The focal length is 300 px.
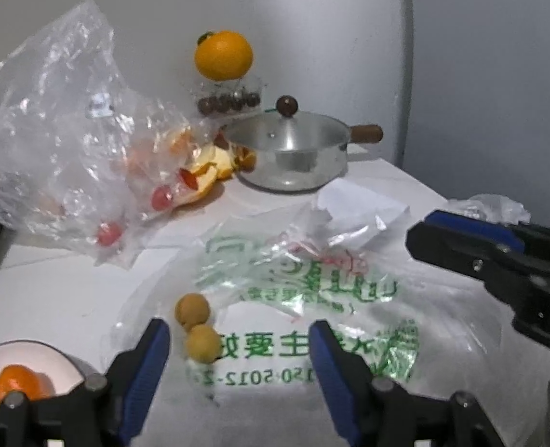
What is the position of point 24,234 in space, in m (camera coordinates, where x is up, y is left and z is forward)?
(-0.006, 0.364, 0.319)

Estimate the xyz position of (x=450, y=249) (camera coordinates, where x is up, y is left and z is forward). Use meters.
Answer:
(-0.009, -0.076, 0.111)

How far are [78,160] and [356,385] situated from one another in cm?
30.7

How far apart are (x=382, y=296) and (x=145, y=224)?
0.815ft

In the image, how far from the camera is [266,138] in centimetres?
35.7

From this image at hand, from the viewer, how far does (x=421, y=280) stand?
0.783 ft

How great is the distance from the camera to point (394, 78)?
722 mm

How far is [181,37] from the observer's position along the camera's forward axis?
46.6 centimetres

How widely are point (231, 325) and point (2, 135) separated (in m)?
0.280

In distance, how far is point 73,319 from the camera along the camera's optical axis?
0.679 feet

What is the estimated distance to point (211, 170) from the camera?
36.2 centimetres

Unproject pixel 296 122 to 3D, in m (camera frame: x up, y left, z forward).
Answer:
(0.134, -0.030, 0.376)

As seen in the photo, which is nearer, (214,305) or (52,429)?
(52,429)

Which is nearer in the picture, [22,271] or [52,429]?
[52,429]

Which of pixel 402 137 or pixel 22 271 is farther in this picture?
pixel 402 137

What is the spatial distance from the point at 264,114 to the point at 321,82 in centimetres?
34.5

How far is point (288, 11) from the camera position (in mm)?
521

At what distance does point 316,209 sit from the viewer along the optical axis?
21.3 centimetres

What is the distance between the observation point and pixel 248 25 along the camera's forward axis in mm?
509

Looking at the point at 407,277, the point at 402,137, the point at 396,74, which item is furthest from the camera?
the point at 402,137

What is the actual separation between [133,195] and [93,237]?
0.064 m

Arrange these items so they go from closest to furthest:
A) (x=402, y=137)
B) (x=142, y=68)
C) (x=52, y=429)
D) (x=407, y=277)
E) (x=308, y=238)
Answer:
(x=52, y=429)
(x=308, y=238)
(x=407, y=277)
(x=142, y=68)
(x=402, y=137)

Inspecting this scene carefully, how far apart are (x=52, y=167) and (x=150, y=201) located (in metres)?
0.117
